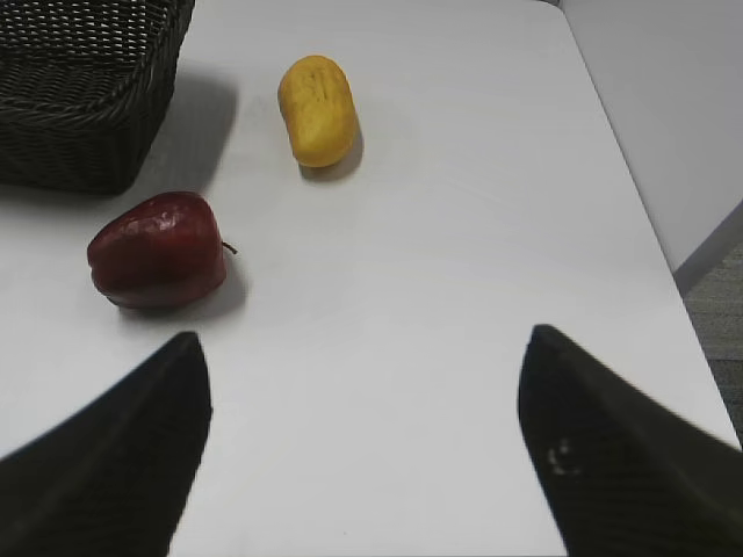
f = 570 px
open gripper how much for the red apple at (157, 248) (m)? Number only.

0.080

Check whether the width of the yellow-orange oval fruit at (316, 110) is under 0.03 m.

No.

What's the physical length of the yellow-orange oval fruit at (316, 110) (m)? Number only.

0.101

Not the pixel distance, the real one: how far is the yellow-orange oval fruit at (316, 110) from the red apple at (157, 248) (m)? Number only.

0.174

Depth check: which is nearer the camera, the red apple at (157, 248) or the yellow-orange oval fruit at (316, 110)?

red apple

